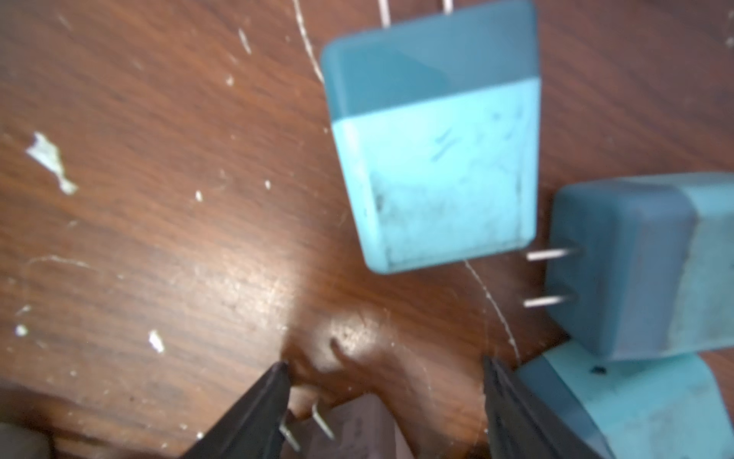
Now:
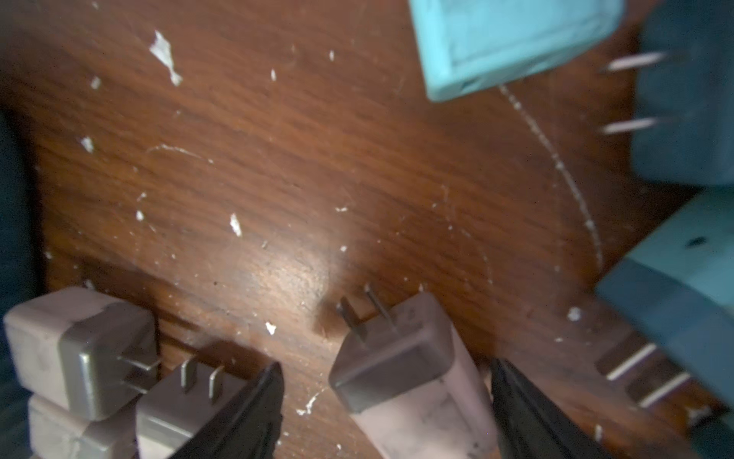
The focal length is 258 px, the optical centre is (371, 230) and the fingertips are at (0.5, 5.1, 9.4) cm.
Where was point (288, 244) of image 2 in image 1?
[222, 360]
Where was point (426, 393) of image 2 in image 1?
out of view
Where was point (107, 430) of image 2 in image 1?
out of view
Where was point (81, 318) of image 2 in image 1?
out of view
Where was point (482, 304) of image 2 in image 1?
[422, 406]
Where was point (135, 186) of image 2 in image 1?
[13, 299]
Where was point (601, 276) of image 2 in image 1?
[520, 367]
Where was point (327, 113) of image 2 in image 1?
[264, 238]
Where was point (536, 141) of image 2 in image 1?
[469, 275]
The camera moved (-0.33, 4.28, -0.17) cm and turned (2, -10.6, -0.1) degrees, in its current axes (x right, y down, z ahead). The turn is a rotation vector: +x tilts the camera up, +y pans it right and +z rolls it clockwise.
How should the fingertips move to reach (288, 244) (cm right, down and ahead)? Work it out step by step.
In image 1: (222, 360)
Lens distortion: small
Corrected for the turn = (222, 360) rotated by (-2, 10.6, 0.1) degrees = (278, 360)
Disparity in y = 360 − 244 = 116 px
Pixels from centre = 360 − 230 = 130 px
Depth = (focal length × move down − pixels from centre × move ahead) ÷ disparity = (258 × 4.28 − 130 × (-0.17)) ÷ 116 = (1104.24 − (-22.1)) ÷ 116 = 1126.34 ÷ 116 = 9.7 cm
Right of the camera = (x − centre x) × depth ÷ focal length = (288 − 371) × 9.7 ÷ 258 = -3.1 cm
Down from the camera = (y − centre y) × depth ÷ focal length = (244 − 230) × 9.7 ÷ 258 = 0.5 cm
Offset = (right, down, depth) − fingertips = (-3.1, 0.5, 9.7) − (0.5, 5.1, 9.4) = (-3.6, -4.6, 0.3) cm
Is that point where the fingertips would close? no
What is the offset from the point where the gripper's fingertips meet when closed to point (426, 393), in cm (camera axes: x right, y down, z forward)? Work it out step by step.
In image 1: out of view, so can't triangulate
Estimated depth ≈ 7.7 cm
Right of the camera ≈ 1.7 cm
Down from the camera ≈ 4.5 cm
Offset = (right, down, depth) − fingertips = (1.7, 4.5, 7.7) − (0.5, 5.1, 9.4) = (1.2, -0.6, -1.7) cm
Is that point where the fingertips would close? maybe
